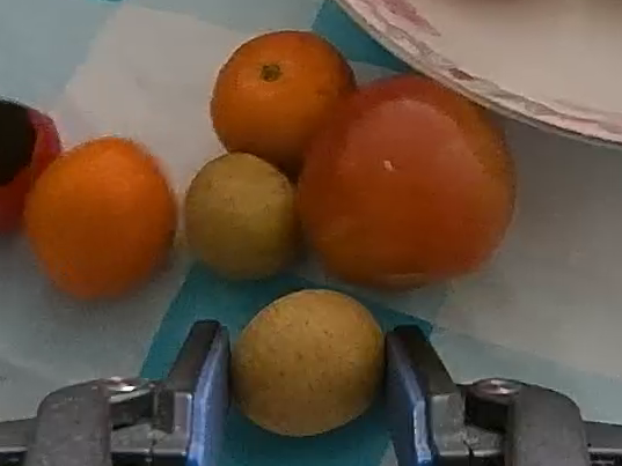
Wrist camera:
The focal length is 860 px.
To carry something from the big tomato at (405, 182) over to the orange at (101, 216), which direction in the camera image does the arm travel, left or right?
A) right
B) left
B) left
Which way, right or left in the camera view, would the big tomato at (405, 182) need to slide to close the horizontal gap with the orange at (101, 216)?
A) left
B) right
A) left
